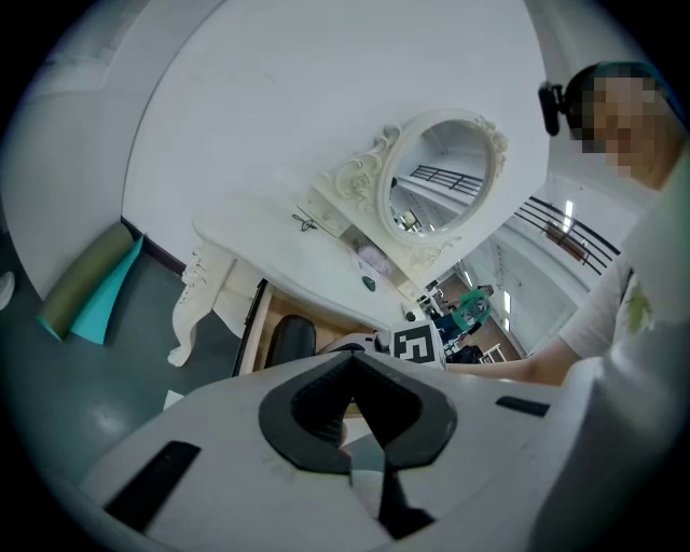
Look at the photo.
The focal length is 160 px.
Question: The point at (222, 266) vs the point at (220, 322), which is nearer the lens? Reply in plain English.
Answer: Should be the point at (222, 266).

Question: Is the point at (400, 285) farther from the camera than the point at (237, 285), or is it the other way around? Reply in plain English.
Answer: It would be the point at (400, 285).

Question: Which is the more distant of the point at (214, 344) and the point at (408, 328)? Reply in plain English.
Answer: the point at (214, 344)

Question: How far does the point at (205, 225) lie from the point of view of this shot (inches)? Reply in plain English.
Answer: 7.2 in.

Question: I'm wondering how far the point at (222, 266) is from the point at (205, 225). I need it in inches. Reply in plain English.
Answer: About 3.6 in apart.

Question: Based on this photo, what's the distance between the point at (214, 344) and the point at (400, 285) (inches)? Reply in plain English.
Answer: Approximately 29.0 in.

